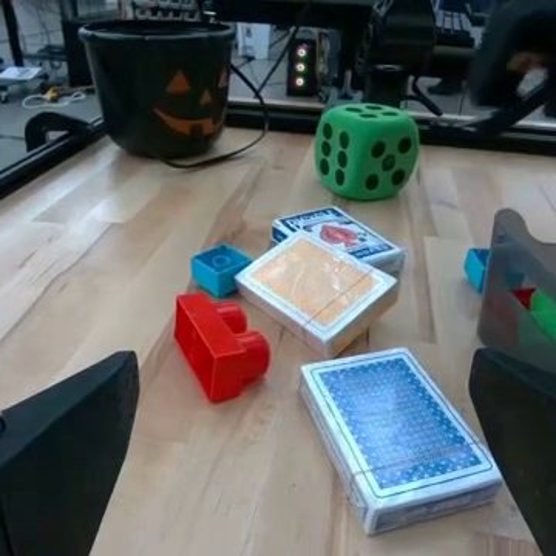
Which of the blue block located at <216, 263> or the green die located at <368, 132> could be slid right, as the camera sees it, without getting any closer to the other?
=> the green die
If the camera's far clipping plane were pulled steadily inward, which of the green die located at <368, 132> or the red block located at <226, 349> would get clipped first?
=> the green die
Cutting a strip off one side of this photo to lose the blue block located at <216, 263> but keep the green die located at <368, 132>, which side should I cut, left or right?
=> left
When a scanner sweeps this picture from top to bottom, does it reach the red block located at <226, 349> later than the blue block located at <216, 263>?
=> yes
